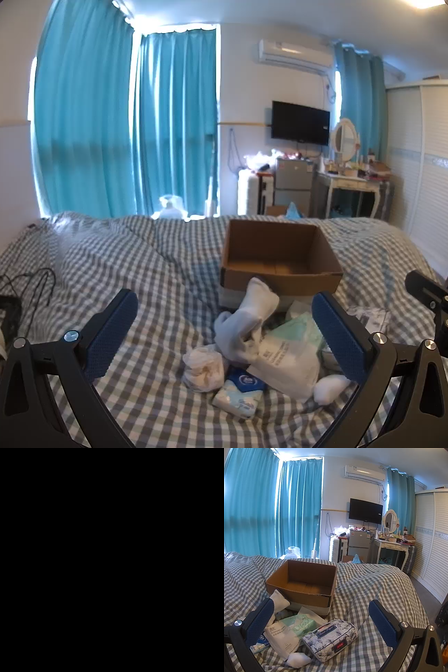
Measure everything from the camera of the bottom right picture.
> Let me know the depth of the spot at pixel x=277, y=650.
0.188m.
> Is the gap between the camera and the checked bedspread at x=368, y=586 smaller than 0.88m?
Yes.
